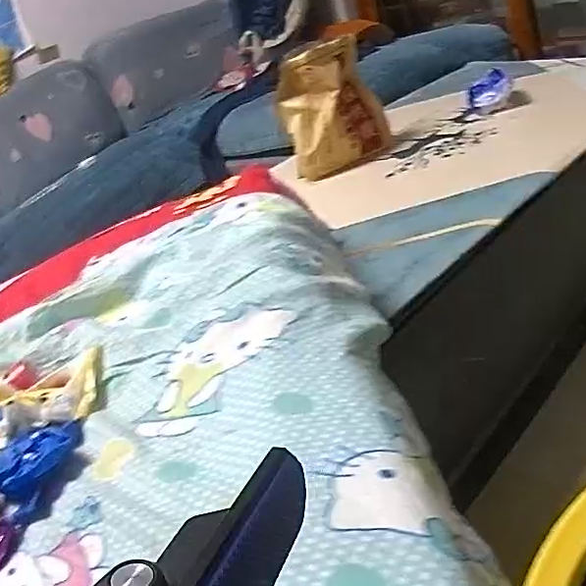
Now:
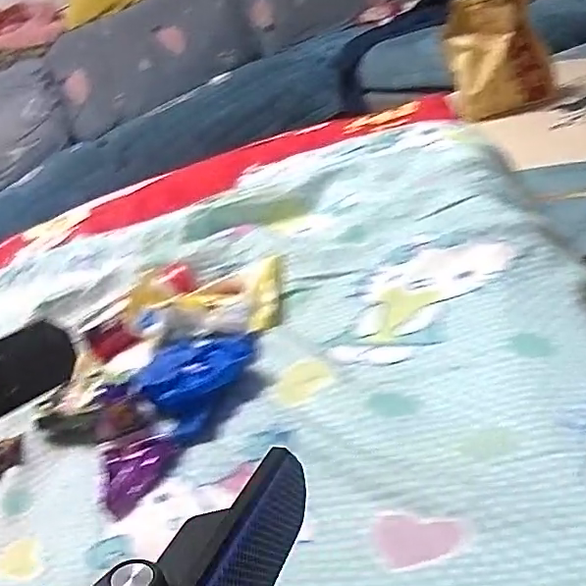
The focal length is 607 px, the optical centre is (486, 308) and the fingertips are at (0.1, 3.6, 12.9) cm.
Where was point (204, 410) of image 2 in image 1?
[37, 492]
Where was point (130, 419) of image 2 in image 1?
out of view
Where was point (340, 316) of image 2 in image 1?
[146, 396]
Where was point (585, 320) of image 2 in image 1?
[348, 373]
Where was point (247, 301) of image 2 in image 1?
[72, 391]
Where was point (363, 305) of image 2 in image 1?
[164, 384]
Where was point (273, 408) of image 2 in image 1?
[89, 484]
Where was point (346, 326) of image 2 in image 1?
[150, 405]
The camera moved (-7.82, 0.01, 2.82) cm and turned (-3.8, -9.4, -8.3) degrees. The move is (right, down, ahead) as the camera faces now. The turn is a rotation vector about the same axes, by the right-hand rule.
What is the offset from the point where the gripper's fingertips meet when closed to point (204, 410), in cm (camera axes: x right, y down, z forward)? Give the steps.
Match in image 1: (37, 492)
Lens distortion: too large to triangulate
Depth by eye ≈ 27.9 cm
Right of the camera ≈ -14.2 cm
Down from the camera ≈ 5.2 cm
From the fingertips = (right, down, depth) - fingertips = (-14.2, 5.2, 27.9) - (0.1, 3.6, 12.9) = (-14.3, 1.6, 15.0) cm
Would the fingertips close on that exact spot? no
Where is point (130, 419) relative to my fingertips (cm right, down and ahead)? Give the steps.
Match in image 1: out of view, so can't triangulate
Depth by eye ≈ 27.1 cm
Right of the camera ≈ -18.4 cm
Down from the camera ≈ 5.8 cm
From the fingertips = (right, down, depth) - fingertips = (-18.4, 5.8, 27.1) - (0.1, 3.6, 12.9) = (-18.5, 2.2, 14.2) cm
Would the fingertips close on that exact spot? no
